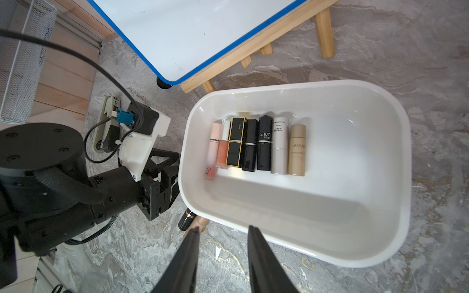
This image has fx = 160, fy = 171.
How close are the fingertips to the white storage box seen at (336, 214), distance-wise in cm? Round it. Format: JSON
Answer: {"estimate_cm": 16}
